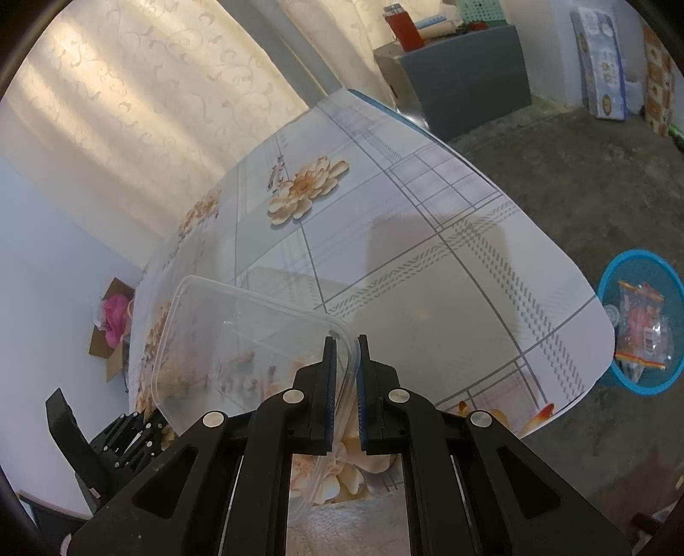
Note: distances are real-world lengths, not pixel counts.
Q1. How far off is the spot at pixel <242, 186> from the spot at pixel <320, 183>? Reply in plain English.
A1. The distance of the spot at pixel <320, 183> from the spot at pixel <242, 186> is about 7.8 inches.

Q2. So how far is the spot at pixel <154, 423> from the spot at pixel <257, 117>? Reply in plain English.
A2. From the spot at pixel <154, 423> to the spot at pixel <257, 117> it is 41.2 inches.

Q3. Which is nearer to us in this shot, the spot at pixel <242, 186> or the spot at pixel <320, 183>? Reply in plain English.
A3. Between the spot at pixel <242, 186> and the spot at pixel <320, 183>, the lens is nearest to the spot at pixel <320, 183>.

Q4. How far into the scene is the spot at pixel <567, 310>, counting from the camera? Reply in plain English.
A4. In this image, the depth of the spot at pixel <567, 310> is roughly 4.2 inches.

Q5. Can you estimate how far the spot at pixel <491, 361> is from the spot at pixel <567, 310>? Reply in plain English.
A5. The estimated distance from the spot at pixel <491, 361> to the spot at pixel <567, 310> is 2.1 inches.

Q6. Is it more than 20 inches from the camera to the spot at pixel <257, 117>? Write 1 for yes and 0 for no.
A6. 1

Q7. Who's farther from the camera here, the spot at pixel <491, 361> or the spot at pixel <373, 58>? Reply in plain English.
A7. In terms of distance to the camera, between the spot at pixel <491, 361> and the spot at pixel <373, 58> the larger belongs to the spot at pixel <373, 58>.

